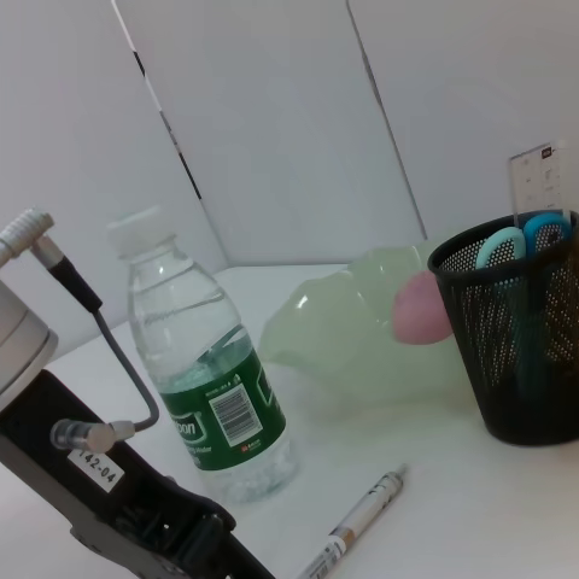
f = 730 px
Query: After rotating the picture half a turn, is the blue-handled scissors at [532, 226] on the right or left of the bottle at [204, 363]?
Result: left
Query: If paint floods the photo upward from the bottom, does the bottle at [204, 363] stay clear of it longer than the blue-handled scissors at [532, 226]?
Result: no
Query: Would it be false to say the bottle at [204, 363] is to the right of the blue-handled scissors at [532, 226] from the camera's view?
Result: yes
